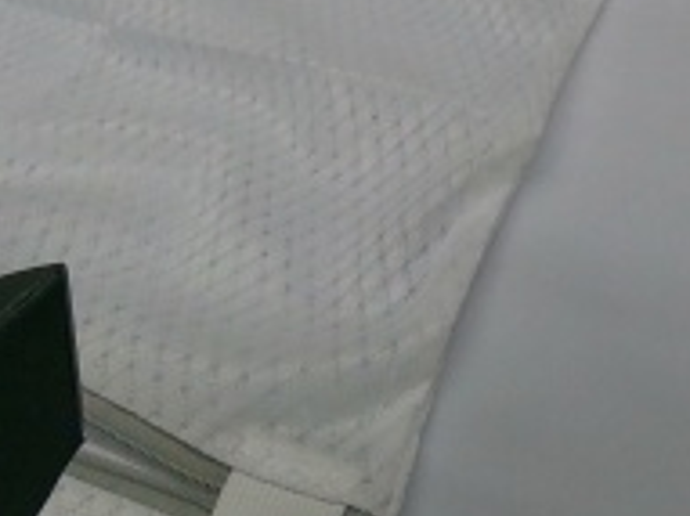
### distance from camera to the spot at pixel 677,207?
The spot at pixel 677,207 lies at roughly 20.2 cm from the camera.

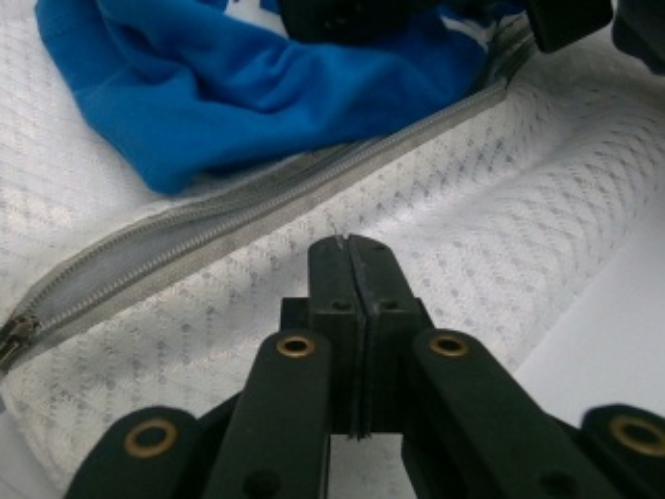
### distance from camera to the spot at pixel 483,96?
The spot at pixel 483,96 lies at roughly 15.4 cm from the camera.

